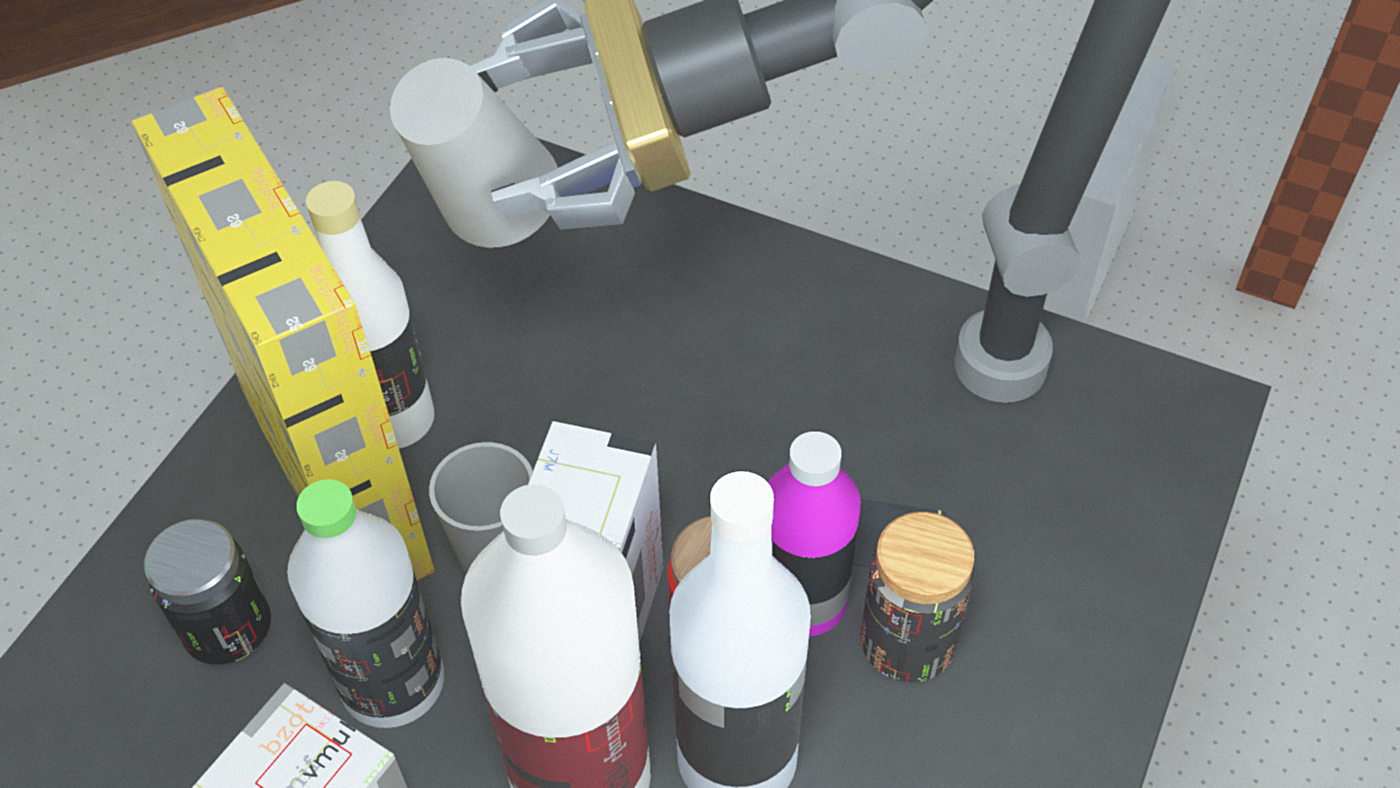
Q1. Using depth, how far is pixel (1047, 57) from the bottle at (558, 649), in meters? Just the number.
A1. 2.24

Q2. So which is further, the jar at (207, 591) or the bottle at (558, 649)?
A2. jar

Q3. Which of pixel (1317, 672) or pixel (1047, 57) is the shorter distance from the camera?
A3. pixel (1317, 672)

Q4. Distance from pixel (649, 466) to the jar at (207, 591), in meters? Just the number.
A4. 0.28

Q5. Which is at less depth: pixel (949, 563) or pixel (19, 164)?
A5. pixel (949, 563)

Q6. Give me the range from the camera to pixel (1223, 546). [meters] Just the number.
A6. 2.16

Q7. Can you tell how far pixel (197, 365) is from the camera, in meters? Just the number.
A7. 2.38

